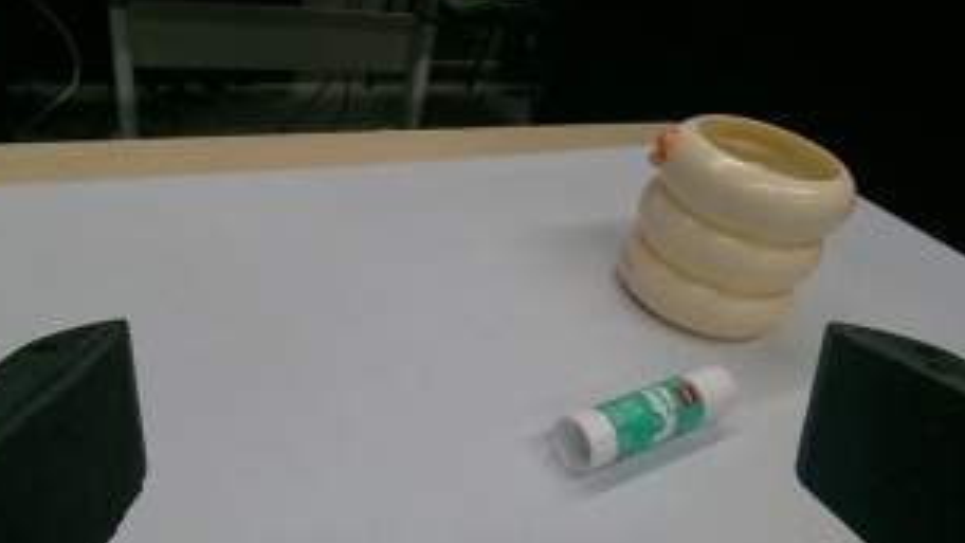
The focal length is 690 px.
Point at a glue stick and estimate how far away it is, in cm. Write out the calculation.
Position in the image: (611, 430)
Edge pixels: (637, 393), (655, 443)
Size in pixels = √((655 − 637)² + (443 − 393)²) = 53 px
Actual size ≈ 2.3 cm
Depth = focal length × actual size ÷ size in pixels = 690 × 2.3 ÷ 53 = 29.9 cm
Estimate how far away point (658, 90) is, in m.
1.47
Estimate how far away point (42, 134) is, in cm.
167.4
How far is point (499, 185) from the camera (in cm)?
50.5
